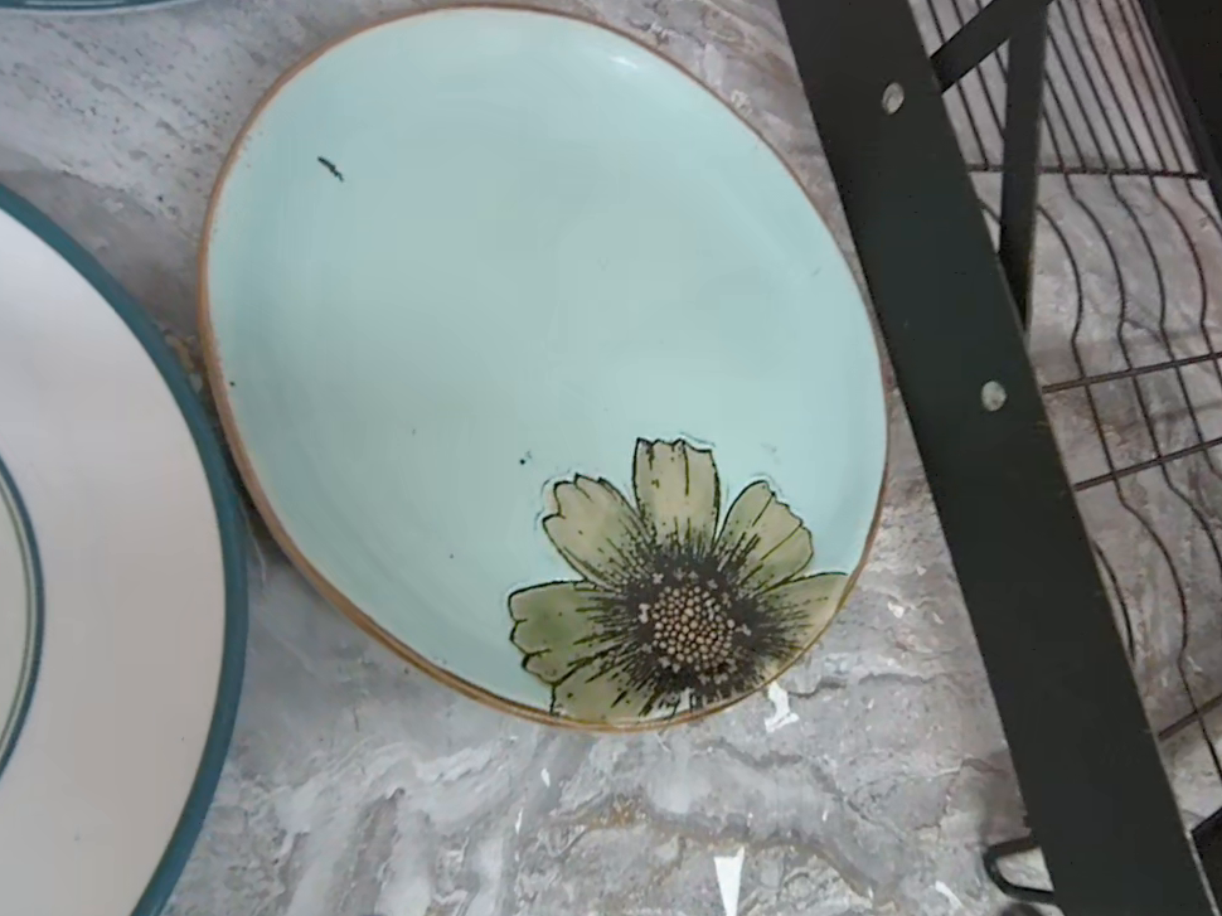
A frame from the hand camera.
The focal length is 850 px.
Between the teal plate at (532,323) and the tabletop at (532,875), what's closest to the camera? Tell me briefly.
Answer: The tabletop, it seems.
Tell me the distance between the camera and the dish rack at (937,323). In millimetres, please. Tell me briefly.
Answer: Approximately 271 millimeters.
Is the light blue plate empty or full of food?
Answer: Empty of food
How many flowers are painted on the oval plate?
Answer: One
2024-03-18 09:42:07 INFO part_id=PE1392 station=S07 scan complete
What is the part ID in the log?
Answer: PE1392
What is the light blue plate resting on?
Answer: The light blue plate is on a grey marbled surface.
